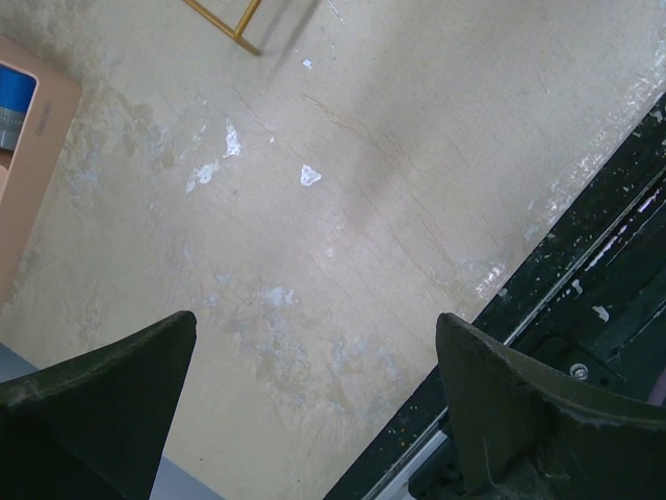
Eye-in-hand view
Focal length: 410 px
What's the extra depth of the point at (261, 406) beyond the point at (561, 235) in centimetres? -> about 8 cm
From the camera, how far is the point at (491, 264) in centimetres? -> about 32 cm
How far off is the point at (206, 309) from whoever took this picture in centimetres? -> about 38 cm
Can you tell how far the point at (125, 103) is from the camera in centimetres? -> about 34 cm
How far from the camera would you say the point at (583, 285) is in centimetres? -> about 31 cm
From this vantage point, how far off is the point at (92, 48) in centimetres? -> about 34 cm
